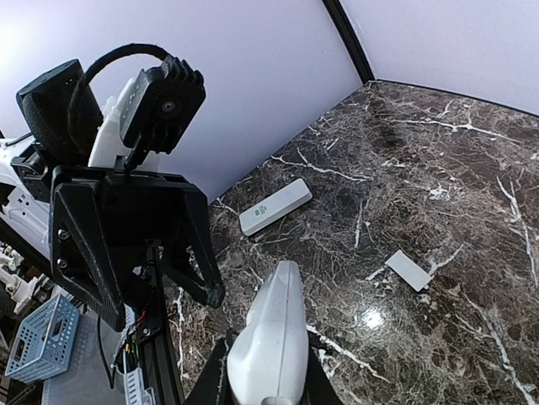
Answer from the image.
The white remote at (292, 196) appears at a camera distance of 50.1 centimetres.
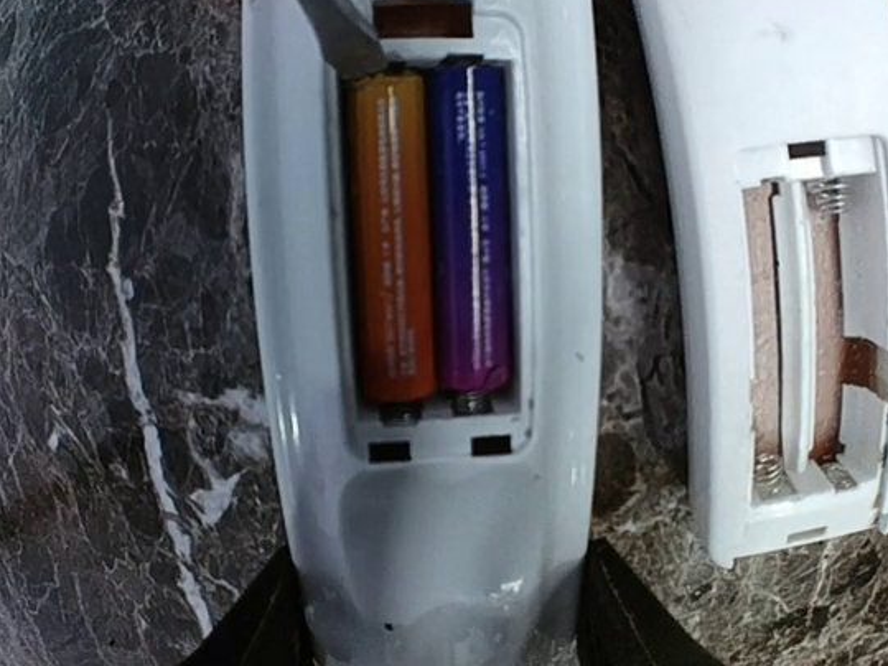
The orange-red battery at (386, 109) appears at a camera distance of 6.7 centimetres.
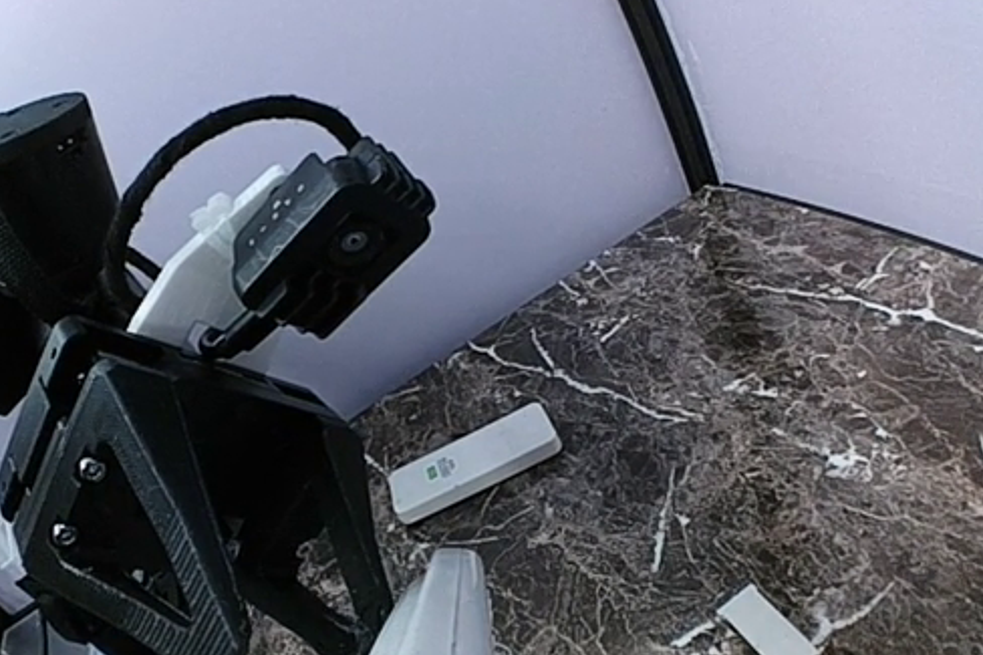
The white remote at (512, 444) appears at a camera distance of 52.2 centimetres.
